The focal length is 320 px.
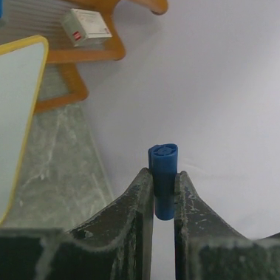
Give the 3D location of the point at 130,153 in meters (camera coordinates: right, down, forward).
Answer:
(-0.022, 0.034, 0.822)

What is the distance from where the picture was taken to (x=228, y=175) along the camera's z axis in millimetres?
716

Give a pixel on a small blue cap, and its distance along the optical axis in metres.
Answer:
[163,157], 0.132 metres

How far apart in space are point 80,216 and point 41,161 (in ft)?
0.440

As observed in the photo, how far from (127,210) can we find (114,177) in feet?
2.468

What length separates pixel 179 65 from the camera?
0.767 metres

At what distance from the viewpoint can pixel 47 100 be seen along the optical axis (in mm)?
689

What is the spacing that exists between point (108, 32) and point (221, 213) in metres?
0.464

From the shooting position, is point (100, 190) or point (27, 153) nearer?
point (27, 153)

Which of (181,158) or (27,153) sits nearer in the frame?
(27,153)

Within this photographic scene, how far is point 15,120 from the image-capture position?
1.188 ft

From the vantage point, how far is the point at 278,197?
669 mm

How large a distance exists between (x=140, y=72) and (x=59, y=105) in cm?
21.8

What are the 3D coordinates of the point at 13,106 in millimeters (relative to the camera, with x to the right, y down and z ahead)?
(-128, -35, 342)

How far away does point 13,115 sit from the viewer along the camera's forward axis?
35.2cm

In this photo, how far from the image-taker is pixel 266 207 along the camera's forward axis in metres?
0.679

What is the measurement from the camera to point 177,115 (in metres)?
0.768
